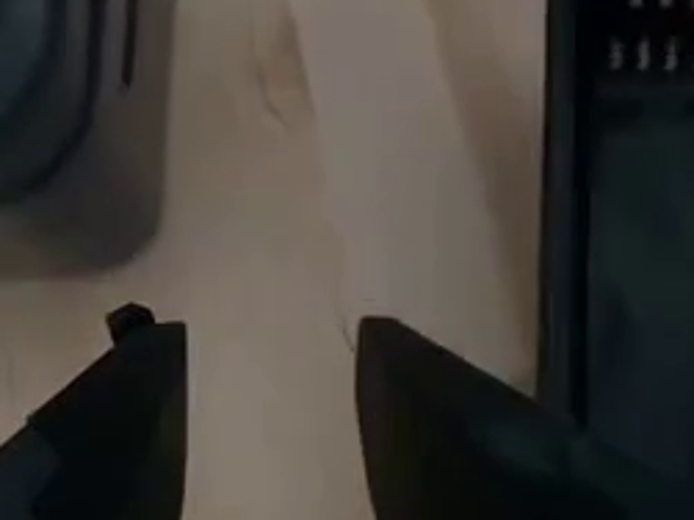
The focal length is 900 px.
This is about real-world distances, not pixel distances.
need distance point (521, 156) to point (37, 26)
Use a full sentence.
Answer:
The distance of point (521, 156) from point (37, 26) is about 5.8 inches.
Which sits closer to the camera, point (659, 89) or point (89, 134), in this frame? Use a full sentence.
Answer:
Looking at point (659, 89) and point (89, 134), the camera sits closer to point (89, 134).
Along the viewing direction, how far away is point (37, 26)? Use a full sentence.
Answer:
Point (37, 26) has a depth from the camera of 6.7 inches.
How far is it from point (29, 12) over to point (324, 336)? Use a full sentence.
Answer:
The estimated distance from point (324, 336) to point (29, 12) is 5.0 inches.
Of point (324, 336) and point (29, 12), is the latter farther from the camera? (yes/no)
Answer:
no
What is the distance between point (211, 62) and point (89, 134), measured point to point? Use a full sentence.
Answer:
The estimated distance from point (89, 134) to point (211, 62) is 3.7 inches.
